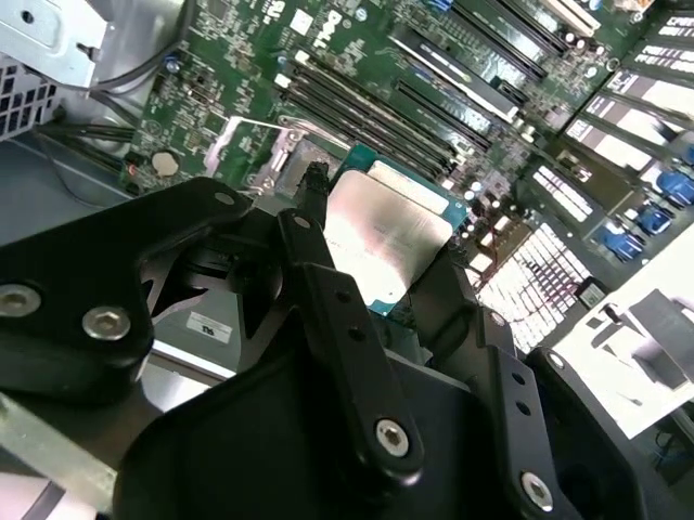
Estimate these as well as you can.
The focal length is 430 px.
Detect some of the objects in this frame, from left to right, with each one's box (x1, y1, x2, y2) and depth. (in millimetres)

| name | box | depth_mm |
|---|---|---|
| black cable | [37, 122, 134, 143] | 346 |
| black cable | [46, 134, 123, 174] | 353 |
| black cable | [51, 0, 196, 93] | 286 |
| black cable | [90, 91, 140, 127] | 338 |
| green motherboard | [121, 0, 641, 193] | 315 |
| black RAM slot | [284, 90, 445, 180] | 329 |
| black RAM slot | [294, 58, 457, 156] | 318 |
| black RAM slot | [295, 76, 451, 165] | 330 |
| black RAM slot | [396, 81, 492, 153] | 340 |
| black RAM slot | [450, 4, 548, 81] | 296 |
| black RAM slot | [486, 0, 568, 55] | 296 |
| black RAM slot | [490, 76, 529, 107] | 317 |

